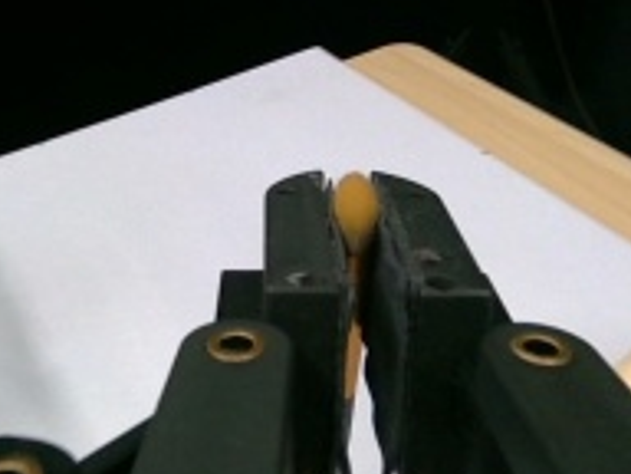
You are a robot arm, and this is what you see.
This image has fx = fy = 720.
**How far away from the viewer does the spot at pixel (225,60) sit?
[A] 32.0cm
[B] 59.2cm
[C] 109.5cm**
C

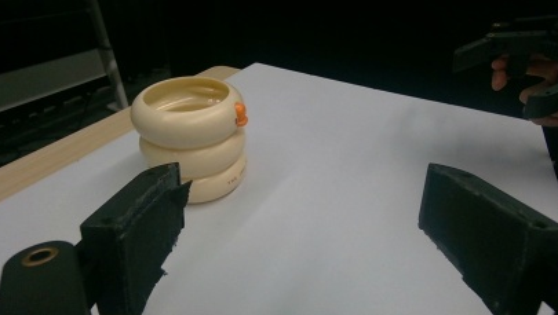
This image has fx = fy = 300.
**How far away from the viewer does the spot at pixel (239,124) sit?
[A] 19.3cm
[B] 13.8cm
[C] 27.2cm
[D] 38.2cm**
C

